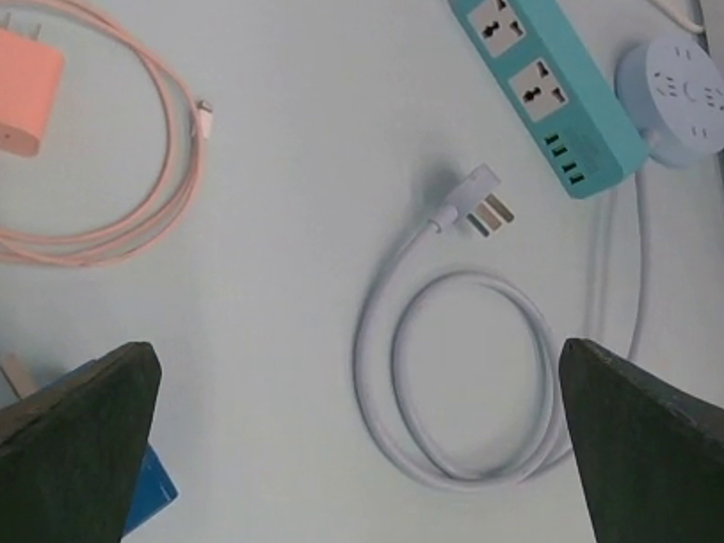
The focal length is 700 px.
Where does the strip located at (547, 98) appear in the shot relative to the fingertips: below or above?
above
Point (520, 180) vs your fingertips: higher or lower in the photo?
higher
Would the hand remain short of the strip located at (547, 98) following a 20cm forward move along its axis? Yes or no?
yes
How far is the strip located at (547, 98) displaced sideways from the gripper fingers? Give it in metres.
0.119m to the right
